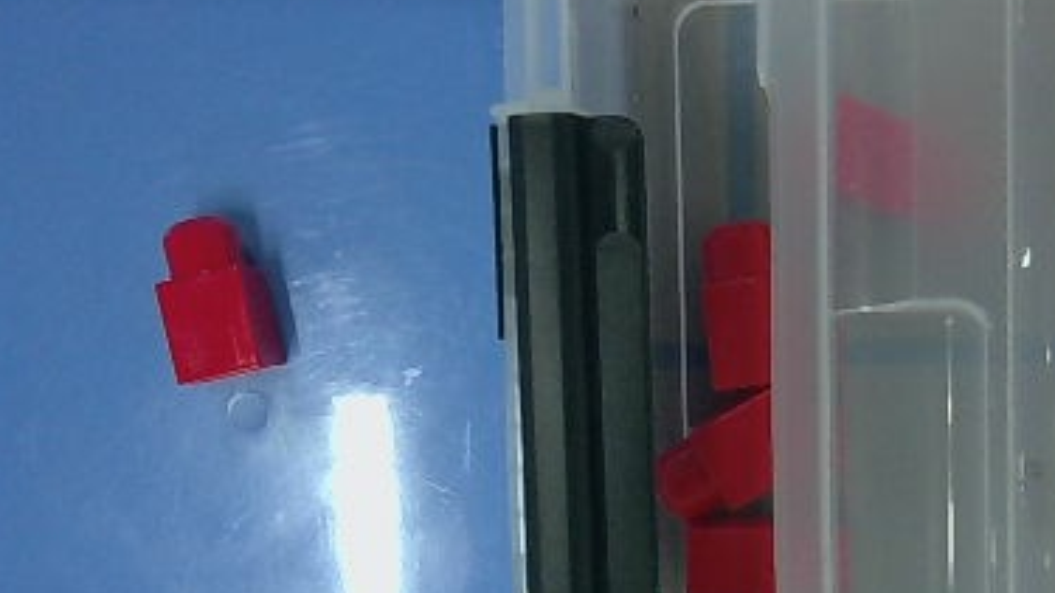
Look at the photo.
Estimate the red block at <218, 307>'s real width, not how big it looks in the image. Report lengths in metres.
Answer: 0.038
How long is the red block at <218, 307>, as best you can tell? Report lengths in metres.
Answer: 0.058
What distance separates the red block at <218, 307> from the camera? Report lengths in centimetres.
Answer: 46.9
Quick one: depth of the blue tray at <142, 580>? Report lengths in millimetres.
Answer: 498
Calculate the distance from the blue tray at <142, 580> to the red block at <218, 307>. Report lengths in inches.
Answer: 4.4
